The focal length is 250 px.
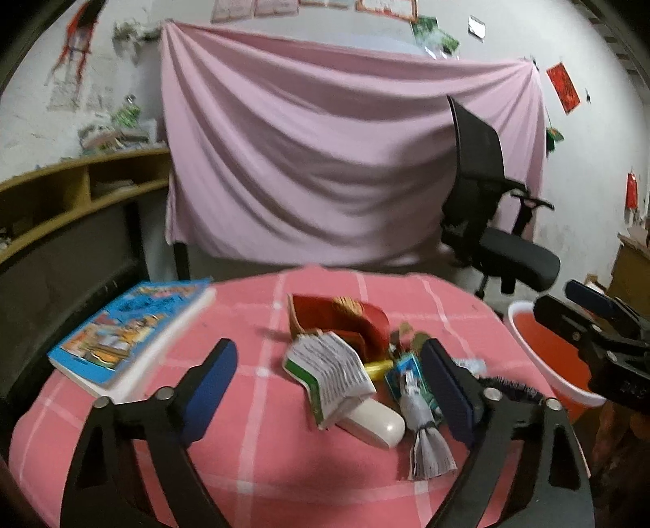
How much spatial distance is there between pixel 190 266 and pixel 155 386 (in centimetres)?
108.1

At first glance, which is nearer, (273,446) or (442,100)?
(273,446)

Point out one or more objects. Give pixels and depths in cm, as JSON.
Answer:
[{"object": "red packet", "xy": [341, 317], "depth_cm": 18.7}, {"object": "white printed wrapper", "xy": [331, 372], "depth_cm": 15.9}, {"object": "blue book", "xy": [130, 329], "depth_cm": 18.4}, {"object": "pink checked worktop", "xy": [284, 459], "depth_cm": 12.1}]

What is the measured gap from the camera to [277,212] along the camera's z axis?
94.2 cm

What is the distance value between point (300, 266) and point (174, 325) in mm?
831

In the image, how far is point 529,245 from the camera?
0.730 metres

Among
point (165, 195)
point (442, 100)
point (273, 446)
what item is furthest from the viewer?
point (165, 195)

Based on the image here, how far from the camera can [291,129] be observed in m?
0.805

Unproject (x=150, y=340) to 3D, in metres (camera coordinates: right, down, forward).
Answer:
(-0.158, 0.060, 0.179)

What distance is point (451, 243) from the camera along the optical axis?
0.738 m

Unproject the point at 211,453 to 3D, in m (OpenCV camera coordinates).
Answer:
(-0.073, 0.114, 0.116)

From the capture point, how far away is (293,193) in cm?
91.8

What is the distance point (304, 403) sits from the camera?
16.3cm

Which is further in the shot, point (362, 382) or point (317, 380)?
point (317, 380)

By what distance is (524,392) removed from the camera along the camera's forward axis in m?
0.131

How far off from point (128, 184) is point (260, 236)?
0.571 m

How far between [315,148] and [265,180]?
0.220 metres

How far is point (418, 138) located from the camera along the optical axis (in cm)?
85.9
